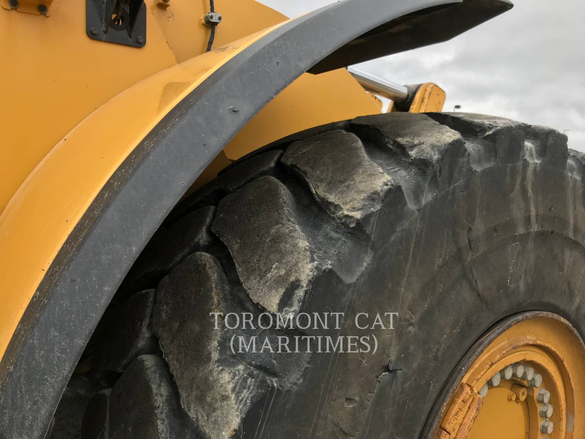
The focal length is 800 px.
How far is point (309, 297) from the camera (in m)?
2.278
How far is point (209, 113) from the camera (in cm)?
223.7
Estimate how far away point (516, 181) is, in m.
2.707
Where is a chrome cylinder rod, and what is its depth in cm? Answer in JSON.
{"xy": [380, 85], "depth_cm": 454.1}
